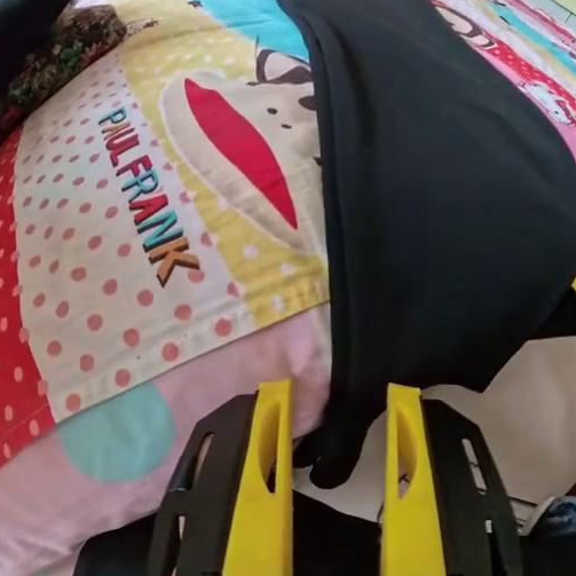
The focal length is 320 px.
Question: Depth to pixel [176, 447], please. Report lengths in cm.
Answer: Approximately 19.2 centimeters.

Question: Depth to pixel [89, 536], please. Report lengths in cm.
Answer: Approximately 17.6 centimeters.

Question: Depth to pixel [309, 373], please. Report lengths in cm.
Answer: Approximately 21.5 centimeters.

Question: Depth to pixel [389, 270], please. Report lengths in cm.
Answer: Approximately 22.2 centimeters.

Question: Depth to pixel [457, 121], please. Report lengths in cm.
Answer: Approximately 25.9 centimeters.

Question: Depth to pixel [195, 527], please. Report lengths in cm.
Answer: Approximately 6.2 centimeters.

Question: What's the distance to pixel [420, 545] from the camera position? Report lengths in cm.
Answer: Approximately 5.0 centimeters.

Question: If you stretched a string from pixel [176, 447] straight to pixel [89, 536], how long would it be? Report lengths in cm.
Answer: Looks like 11.5 centimeters.

